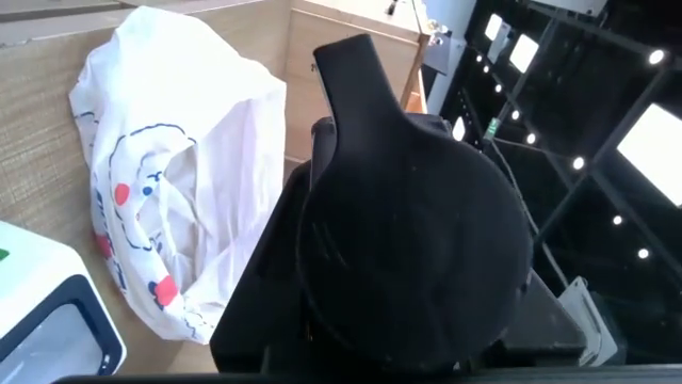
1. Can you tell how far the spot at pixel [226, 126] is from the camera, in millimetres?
398 millimetres
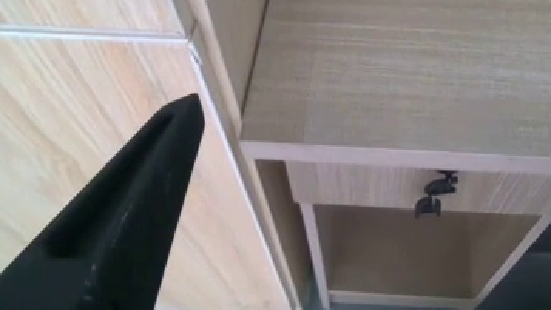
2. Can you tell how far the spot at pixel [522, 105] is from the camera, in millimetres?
381 millimetres
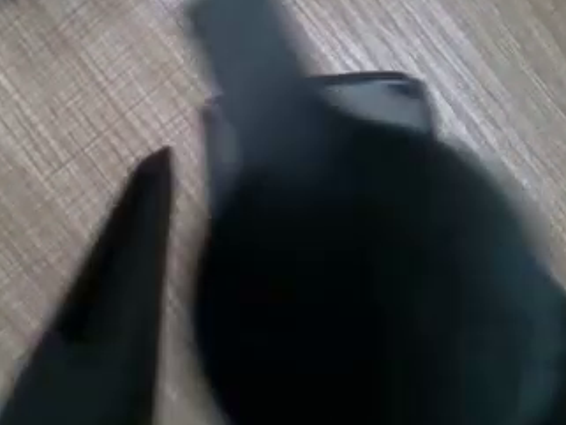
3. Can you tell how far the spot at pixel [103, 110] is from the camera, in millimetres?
182 millimetres
